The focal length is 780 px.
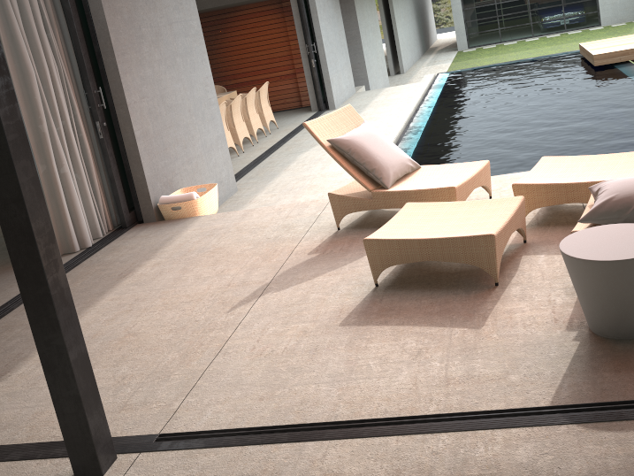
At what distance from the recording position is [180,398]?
3.67 meters

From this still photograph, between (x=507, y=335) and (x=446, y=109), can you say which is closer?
(x=507, y=335)

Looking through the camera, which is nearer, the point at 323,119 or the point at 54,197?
the point at 323,119

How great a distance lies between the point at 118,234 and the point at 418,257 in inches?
138

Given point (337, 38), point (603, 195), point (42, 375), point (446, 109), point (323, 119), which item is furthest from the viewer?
point (337, 38)

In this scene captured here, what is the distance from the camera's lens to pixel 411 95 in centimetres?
1470

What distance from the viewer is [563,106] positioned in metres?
10.6

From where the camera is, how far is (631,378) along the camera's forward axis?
303cm

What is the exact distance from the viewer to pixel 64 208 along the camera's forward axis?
6.52 meters

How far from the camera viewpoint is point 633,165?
16.0 ft

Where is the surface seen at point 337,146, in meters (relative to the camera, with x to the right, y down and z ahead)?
(0.15, -0.66, 5.62)

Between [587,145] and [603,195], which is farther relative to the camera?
[587,145]

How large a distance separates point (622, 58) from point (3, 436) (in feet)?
41.2

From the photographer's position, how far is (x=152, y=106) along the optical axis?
24.3 ft

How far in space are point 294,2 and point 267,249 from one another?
9.86 meters

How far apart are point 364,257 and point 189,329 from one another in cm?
124

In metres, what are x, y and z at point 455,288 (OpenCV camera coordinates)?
(0.76, 0.27, 4.25)

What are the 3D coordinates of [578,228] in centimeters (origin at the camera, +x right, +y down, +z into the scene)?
(132, -5, 390)

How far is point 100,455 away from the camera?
3111 millimetres

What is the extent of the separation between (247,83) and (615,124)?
1242 centimetres

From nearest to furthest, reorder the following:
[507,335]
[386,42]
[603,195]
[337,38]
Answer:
[507,335]
[603,195]
[337,38]
[386,42]

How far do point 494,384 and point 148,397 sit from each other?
1.61 metres

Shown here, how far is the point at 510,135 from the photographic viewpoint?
939cm
